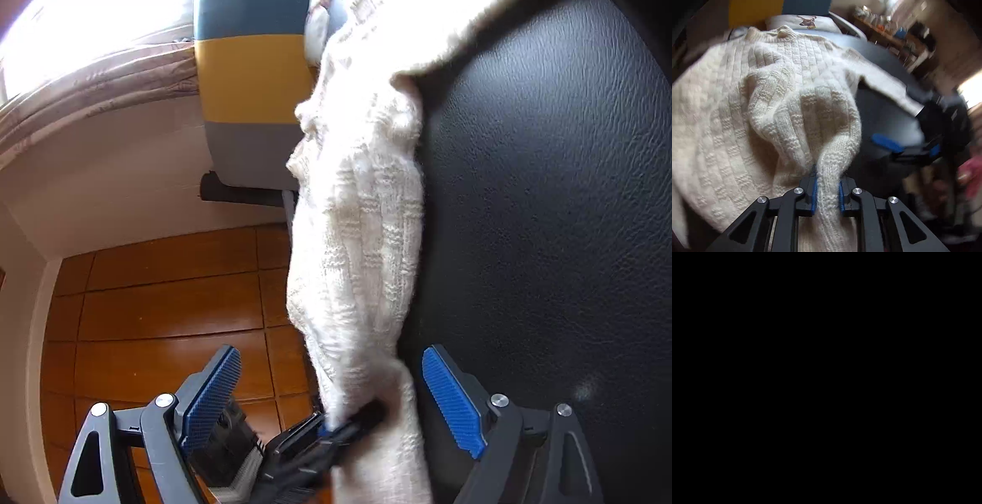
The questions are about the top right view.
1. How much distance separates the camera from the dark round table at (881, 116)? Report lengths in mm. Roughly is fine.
252 mm.
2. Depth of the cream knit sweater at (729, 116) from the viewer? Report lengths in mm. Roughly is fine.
132 mm.
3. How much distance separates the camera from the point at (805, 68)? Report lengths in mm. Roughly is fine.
219 mm.
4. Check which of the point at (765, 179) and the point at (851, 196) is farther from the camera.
The point at (765, 179).
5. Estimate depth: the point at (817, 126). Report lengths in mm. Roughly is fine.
126 mm.
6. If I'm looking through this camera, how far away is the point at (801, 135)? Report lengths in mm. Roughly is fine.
121 mm.
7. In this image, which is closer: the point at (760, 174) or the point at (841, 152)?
The point at (841, 152).
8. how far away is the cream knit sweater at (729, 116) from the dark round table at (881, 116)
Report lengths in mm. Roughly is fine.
296 mm.
